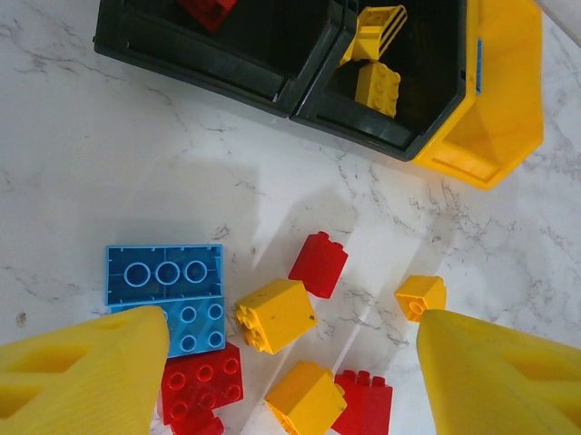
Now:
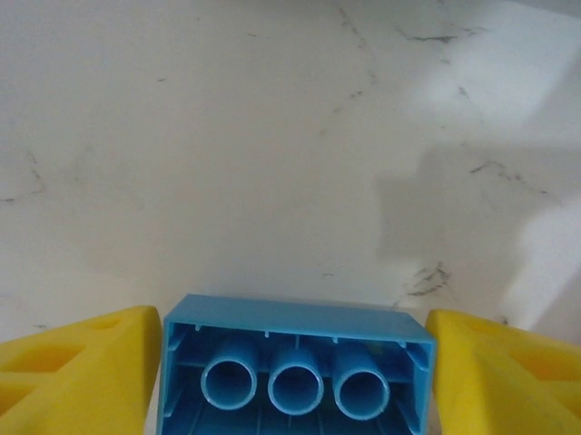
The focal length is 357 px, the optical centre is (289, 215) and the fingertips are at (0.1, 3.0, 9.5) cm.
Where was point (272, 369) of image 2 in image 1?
[156, 265]
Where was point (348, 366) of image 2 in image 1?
[189, 261]
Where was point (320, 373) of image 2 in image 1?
[177, 265]
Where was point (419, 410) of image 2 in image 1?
[220, 277]
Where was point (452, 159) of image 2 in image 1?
[227, 179]
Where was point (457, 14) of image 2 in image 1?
[224, 120]
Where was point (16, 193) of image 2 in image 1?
out of view
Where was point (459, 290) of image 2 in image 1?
[234, 236]
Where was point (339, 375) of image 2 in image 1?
[185, 265]
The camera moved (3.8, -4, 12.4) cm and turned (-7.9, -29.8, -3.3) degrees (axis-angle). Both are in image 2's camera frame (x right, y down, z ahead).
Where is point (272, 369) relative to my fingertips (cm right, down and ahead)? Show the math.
In image 1: (156, 265)
Lens distortion: small
Without the rotation = (156, 265) rotated by (7.9, 29.8, 3.3) degrees = (347, 211)
Shift in y = 211 - 369 = -158 px
Pixels from centre = 211 - 215 = -4 px
Depth = (focal length * move down - pixels from centre * move ahead) / shift = (357 * (-4) - (-4) * 12.4) / (-158) = (-1428 - (-49.6)) / (-158) = -1378.4 / (-158) = 8.7 cm
Right of the camera = (x - centre x) * depth / focal length = (272 - 289) * 8.7 / 357 = -0.4 cm
Down from the camera = (y - centre y) * depth / focal length = (369 - 215) * 8.7 / 357 = 3.8 cm
From the fingertips = (right, down, depth) - fingertips = (-0.4, 3.8, 8.7) - (0.1, 3.0, 9.5) = (-0.5, 0.8, -0.8) cm
Between the fingers? yes
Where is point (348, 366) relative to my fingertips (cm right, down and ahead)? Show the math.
In image 1: (189, 261)
Lens distortion: small
Without the rotation = (189, 261) rotated by (7.9, 29.8, 3.3) degrees = (378, 210)
Shift in y = 210 - 366 = -156 px
Pixels from centre = 210 - 215 = -5 px
Depth = (focal length * move down - pixels from centre * move ahead) / shift = (357 * (-4) - (-5) * 12.4) / (-156) = (-1428 - (-62)) / (-156) = -1366 / (-156) = 8.8 cm
Right of the camera = (x - centre x) * depth / focal length = (348 - 289) * 8.8 / 357 = 1.5 cm
Down from the camera = (y - centre y) * depth / focal length = (366 - 215) * 8.8 / 357 = 3.7 cm
From the fingertips = (right, down, depth) - fingertips = (1.5, 3.7, 8.8) - (0.1, 3.0, 9.5) = (1.4, 0.7, -0.7) cm
Between the fingers? yes
